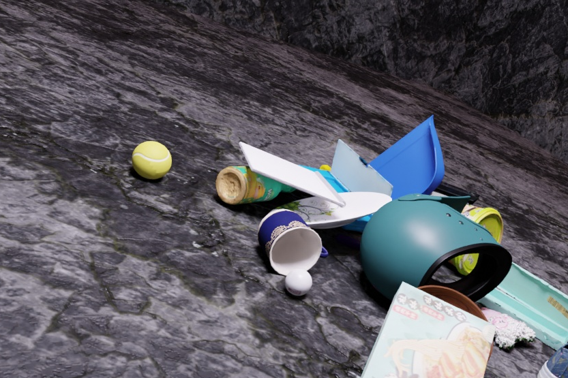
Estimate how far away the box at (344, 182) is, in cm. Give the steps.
Opposite edges: (368, 164), (312, 228)
True size ≈ 17.7 cm
Size in the image = √((368 - 312)² + (228 - 164)²) = 85 px
Focal length ≈ 630 px
Depth = focal length · true size / size in the image = 630 · 17.7 / 85 = 131.2 cm
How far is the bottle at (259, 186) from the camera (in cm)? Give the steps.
Opposite edges: (218, 196), (294, 189)
True size ≈ 14.5 cm
Size in the image = √((294 - 218)² + (196 - 189)²) = 76 px
Depth = focal length · true size / size in the image = 630 · 14.5 / 76 = 120.2 cm
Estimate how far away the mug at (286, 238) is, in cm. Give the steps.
Opposite edges: (285, 209), (285, 275)
True size ≈ 10.7 cm
Size in the image = 275 - 209 = 66 px
Depth = focal length · true size / size in the image = 630 · 10.7 / 66 = 102.1 cm
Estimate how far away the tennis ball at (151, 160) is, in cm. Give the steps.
Opposite edges: (131, 160), (172, 160)
True size ≈ 7.0 cm
Size in the image = 172 - 131 = 41 px
Depth = focal length · true size / size in the image = 630 · 7.0 / 41 = 107.6 cm
